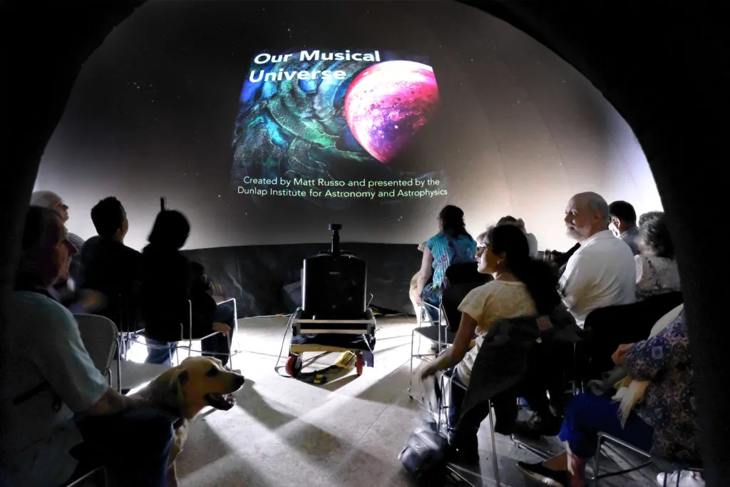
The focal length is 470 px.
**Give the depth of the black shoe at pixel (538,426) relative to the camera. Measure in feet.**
9.0 feet

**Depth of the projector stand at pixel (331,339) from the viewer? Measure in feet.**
11.8 feet

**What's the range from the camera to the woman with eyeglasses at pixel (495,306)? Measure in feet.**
7.5 feet

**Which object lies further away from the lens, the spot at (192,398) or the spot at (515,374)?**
The spot at (515,374)

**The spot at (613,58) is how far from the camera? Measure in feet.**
4.1 feet

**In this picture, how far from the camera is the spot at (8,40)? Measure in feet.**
4.0 feet

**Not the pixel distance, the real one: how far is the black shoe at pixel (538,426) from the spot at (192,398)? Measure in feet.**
6.6 feet

